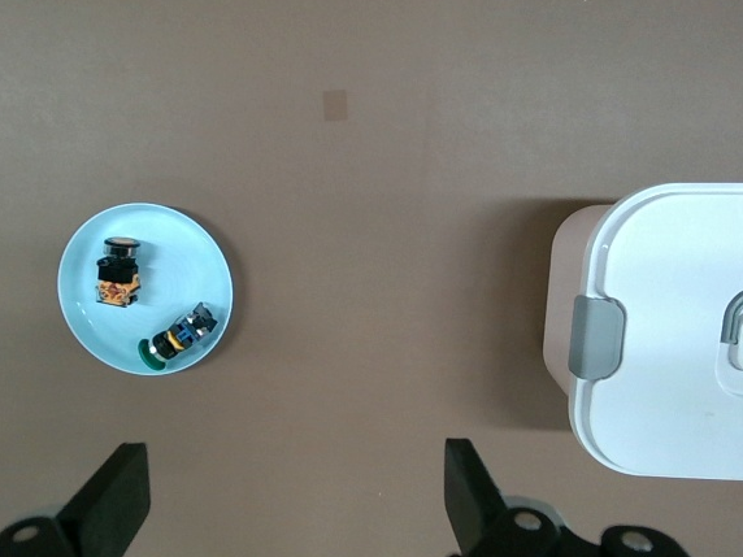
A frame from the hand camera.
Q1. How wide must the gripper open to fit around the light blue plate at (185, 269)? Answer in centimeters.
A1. About 17.9 cm.

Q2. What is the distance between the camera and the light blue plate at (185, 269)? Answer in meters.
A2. About 0.538 m.

